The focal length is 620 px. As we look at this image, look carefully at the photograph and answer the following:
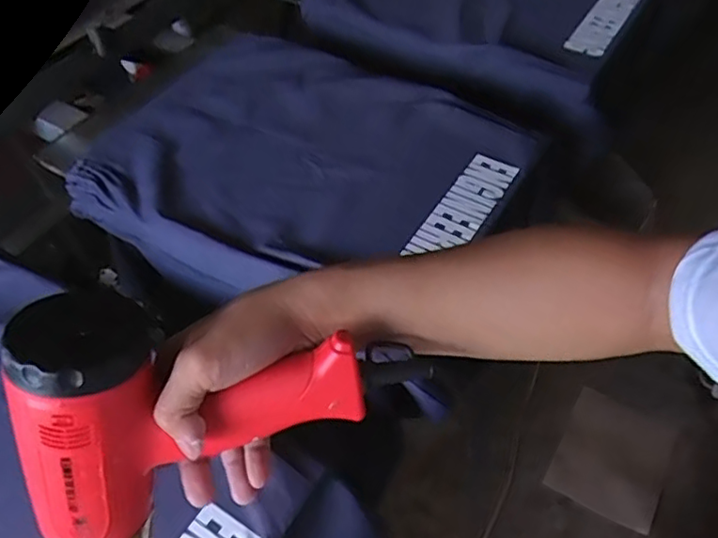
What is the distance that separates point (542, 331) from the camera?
0.389 meters

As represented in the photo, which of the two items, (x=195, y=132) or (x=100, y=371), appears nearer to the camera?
(x=100, y=371)

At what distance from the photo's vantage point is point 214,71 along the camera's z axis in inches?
38.58

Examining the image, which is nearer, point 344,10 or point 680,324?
point 680,324

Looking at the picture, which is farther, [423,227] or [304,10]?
[304,10]

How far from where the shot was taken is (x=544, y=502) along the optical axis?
143.4 cm

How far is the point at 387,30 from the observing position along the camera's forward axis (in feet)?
3.443

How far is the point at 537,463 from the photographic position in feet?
4.868

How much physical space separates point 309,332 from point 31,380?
14.7 cm

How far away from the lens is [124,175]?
0.824 m

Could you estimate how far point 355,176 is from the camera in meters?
0.815

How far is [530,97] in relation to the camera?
38.13 inches

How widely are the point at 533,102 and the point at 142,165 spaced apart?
1.965 ft

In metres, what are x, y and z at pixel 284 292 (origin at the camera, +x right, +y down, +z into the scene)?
(-0.043, 0.014, 0.355)

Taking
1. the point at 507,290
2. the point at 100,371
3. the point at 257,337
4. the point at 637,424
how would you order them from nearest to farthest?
the point at 100,371 < the point at 257,337 < the point at 507,290 < the point at 637,424

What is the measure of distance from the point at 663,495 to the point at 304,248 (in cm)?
112.7

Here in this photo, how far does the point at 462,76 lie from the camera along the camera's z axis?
3.353ft

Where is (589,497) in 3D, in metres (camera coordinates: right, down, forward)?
(0.538, 0.532, 1.435)

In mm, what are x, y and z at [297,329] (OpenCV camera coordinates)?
(-36, 35, 359)

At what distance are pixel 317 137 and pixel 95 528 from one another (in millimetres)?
606

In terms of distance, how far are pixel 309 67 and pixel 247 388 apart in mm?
735

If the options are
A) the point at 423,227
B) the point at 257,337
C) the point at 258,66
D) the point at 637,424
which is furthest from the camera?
the point at 637,424

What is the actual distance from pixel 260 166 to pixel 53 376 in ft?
1.852
